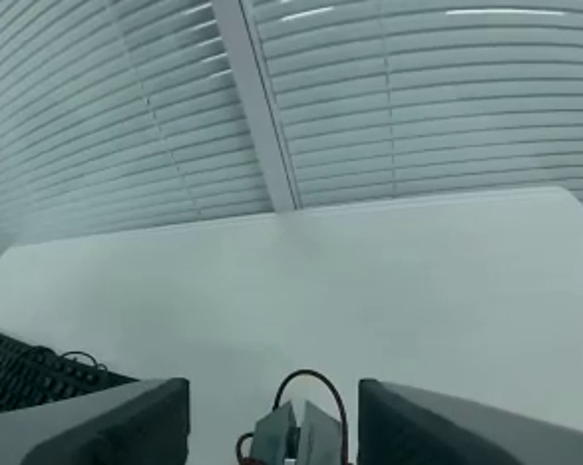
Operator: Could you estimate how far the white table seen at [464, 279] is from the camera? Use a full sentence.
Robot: The depth of the white table seen at [464, 279] is 30.2 cm.
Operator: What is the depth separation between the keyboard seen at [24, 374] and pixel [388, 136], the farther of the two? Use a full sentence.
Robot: Relative to the camera, pixel [388, 136] is deeper than the keyboard seen at [24, 374] by 17.4 cm.
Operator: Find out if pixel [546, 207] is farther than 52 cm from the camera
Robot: No.
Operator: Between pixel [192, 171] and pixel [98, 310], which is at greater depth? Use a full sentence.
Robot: In terms of distance to the camera, between pixel [192, 171] and pixel [98, 310] the larger belongs to pixel [192, 171].
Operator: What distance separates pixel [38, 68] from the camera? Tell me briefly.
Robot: From the lens, pixel [38, 68] is about 38.5 cm away.
